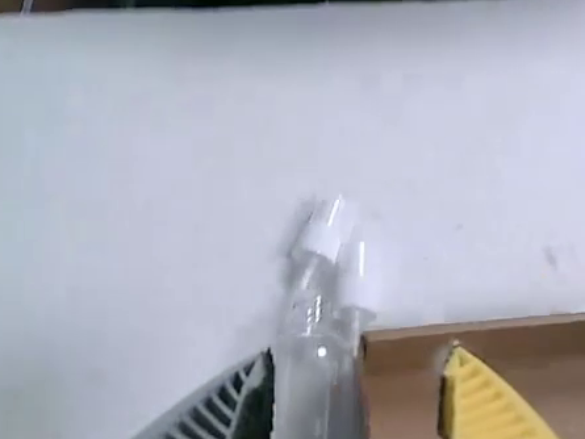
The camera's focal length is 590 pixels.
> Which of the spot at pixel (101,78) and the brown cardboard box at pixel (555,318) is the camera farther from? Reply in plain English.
Probably the spot at pixel (101,78).
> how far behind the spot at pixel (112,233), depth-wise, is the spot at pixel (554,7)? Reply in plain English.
It's 9.0cm farther away.
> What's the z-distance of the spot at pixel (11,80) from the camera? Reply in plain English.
Somewhere near 39.5cm.
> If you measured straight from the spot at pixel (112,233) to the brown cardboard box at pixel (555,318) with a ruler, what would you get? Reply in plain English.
The distance is about 23.1cm.
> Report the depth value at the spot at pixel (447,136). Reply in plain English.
Depth: 36.5cm.
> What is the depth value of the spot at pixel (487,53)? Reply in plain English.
Somewhere near 40.2cm.
